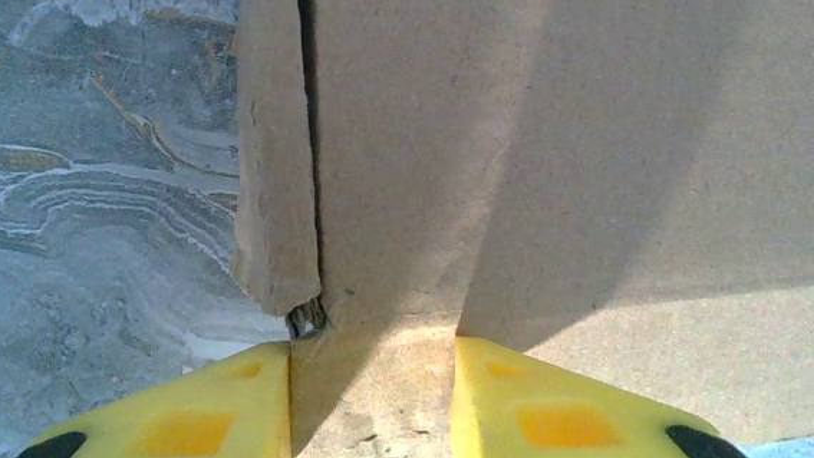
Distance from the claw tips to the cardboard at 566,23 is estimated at 6.8 cm.
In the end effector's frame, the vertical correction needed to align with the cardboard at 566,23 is 5.1 cm up.
